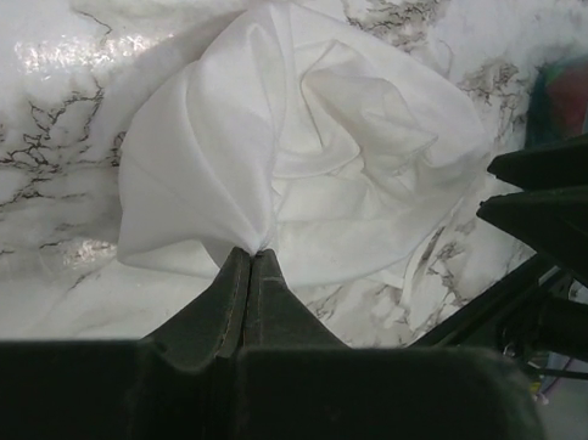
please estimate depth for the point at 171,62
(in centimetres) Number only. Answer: 22.0
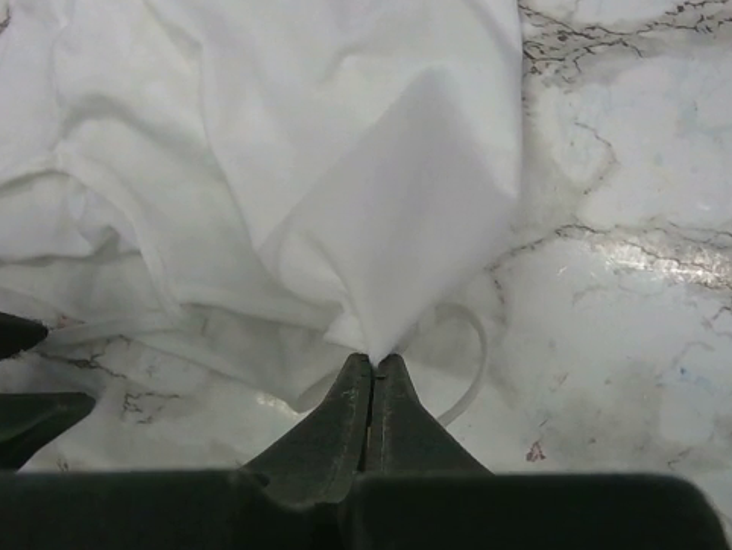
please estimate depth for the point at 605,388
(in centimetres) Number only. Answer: 22.4
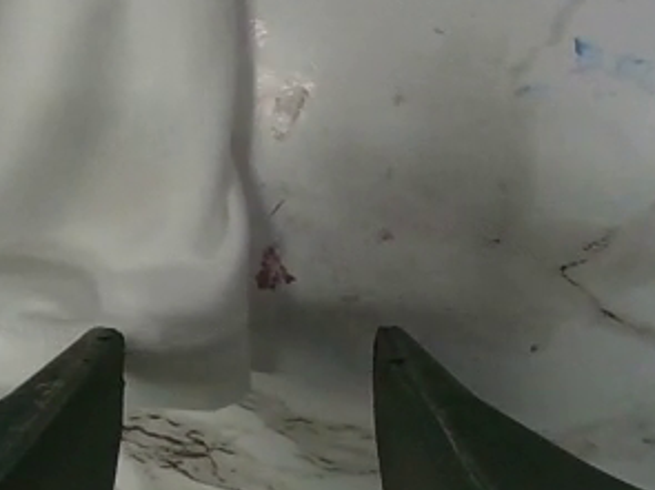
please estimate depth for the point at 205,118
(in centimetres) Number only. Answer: 14.0
